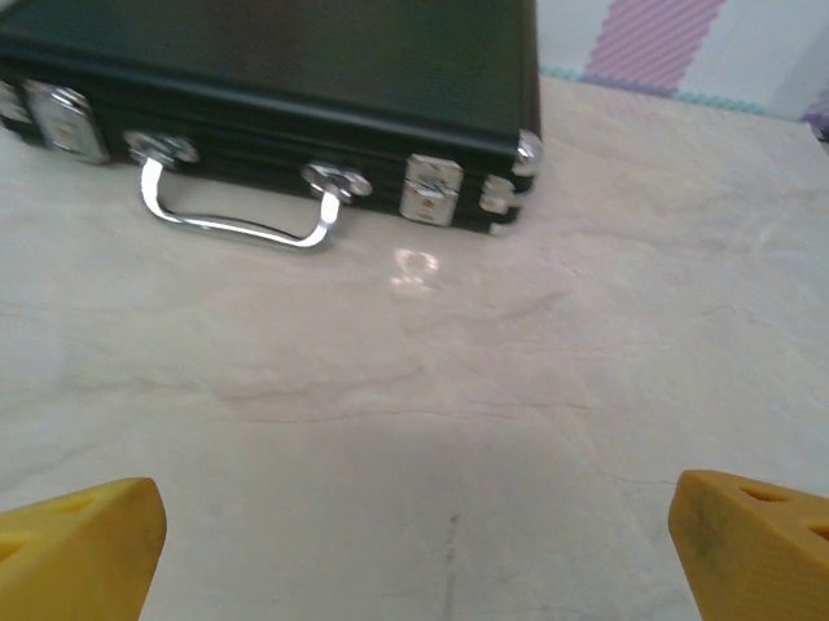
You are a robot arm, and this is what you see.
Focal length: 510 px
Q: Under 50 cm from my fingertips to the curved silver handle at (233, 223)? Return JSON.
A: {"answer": true}
